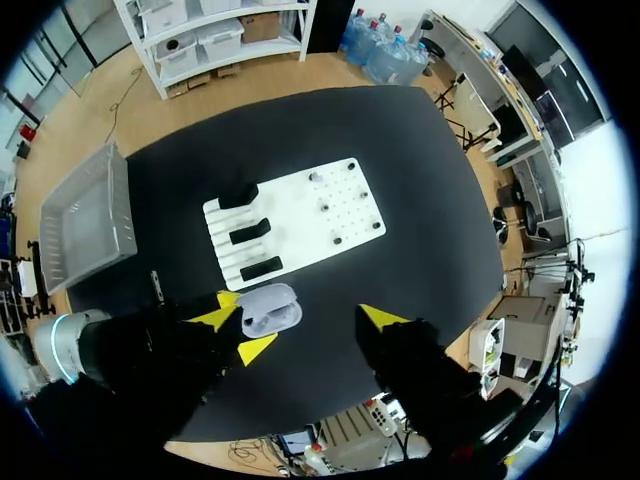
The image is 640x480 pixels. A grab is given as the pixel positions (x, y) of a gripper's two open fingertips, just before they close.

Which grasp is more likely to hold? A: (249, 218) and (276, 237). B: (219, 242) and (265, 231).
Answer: A

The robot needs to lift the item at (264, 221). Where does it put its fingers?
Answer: [[246, 222], [255, 246]]

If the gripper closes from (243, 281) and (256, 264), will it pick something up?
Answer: No

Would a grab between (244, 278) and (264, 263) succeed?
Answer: No

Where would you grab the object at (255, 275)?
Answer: [[258, 256], [266, 280]]

